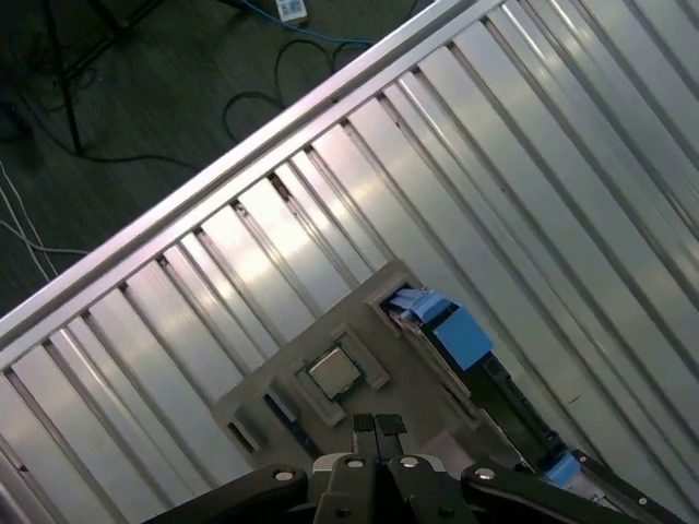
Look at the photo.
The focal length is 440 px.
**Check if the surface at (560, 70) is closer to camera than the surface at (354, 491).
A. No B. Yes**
A. No

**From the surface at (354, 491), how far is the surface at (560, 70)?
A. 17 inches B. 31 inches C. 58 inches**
A. 17 inches

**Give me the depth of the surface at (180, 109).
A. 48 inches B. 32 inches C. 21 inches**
A. 48 inches

